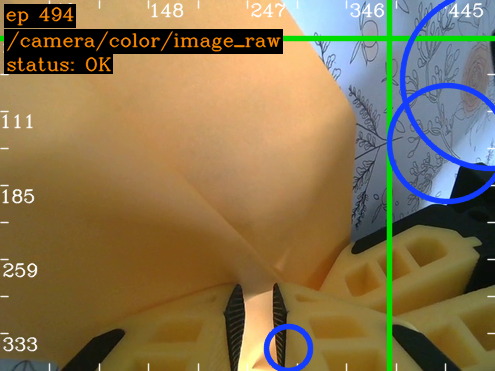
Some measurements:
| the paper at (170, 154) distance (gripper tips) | 5.2 cm |
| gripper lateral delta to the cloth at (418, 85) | 7.2 cm right |
